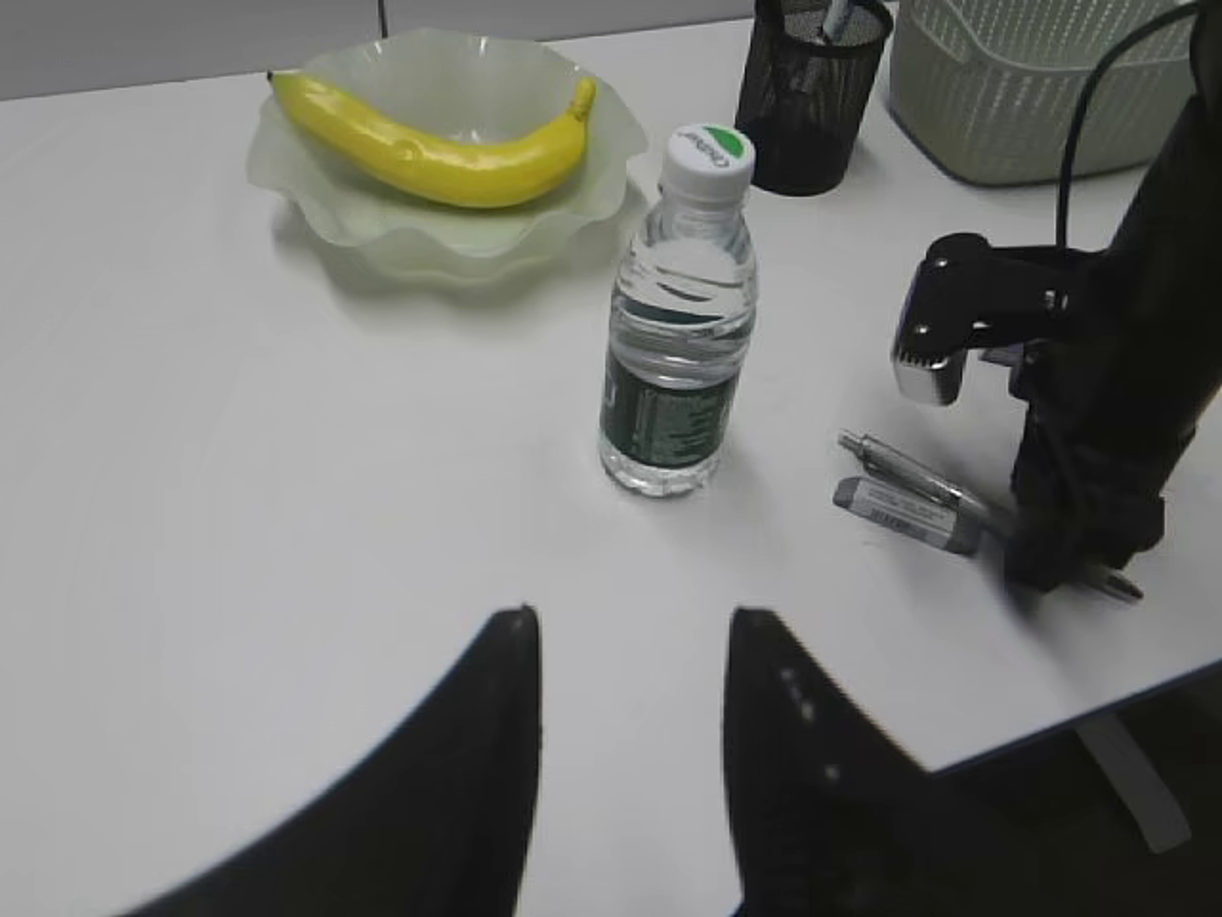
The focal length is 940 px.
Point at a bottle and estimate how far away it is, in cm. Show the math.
Position in the image: (684, 281)
Edges: (611, 303), (753, 318)
Apparent size = √((753 - 611)² + (318 - 303)²) = 143 px
Real size ≈ 5.5 cm
Distance from the camera = focal length × real size / apparent size = 940 × 5.5 / 143 = 36.2 cm
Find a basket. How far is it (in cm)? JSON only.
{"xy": [990, 75], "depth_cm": 55.3}
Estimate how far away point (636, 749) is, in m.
0.355
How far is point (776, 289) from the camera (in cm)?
53.5
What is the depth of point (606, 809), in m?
0.340
